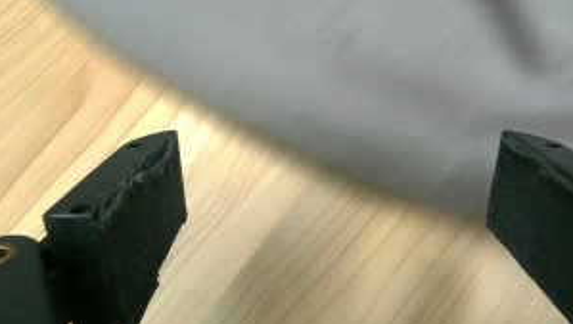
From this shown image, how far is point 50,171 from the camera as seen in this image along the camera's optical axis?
0.484 feet

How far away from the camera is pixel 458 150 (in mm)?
132

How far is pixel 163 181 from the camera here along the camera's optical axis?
94mm

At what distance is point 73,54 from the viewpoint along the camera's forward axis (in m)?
0.167

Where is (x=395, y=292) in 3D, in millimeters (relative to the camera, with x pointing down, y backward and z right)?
(38, -118, 32)

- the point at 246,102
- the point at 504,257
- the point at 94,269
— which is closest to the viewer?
the point at 94,269

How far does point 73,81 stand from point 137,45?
1.07 inches

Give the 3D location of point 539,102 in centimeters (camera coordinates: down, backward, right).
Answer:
(-2.0, -13.4, 8.5)

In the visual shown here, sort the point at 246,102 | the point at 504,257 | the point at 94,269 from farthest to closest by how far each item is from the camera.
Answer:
the point at 246,102 > the point at 504,257 > the point at 94,269

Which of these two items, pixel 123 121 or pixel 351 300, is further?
pixel 123 121

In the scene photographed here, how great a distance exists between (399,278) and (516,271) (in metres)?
0.034

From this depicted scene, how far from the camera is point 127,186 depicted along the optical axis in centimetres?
8.0

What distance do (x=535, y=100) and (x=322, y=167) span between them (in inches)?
2.95

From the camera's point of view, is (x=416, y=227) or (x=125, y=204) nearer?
(x=125, y=204)

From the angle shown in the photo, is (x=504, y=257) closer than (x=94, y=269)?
No

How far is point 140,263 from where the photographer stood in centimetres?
8.3

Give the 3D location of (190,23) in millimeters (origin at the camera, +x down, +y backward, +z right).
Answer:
(-54, -166, -37)

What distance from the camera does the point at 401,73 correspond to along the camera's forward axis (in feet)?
0.478

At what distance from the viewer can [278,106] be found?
0.147m

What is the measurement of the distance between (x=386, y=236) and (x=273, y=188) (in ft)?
0.127

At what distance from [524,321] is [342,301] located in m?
0.050

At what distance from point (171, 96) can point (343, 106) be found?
6.3 centimetres

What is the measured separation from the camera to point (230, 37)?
161 mm
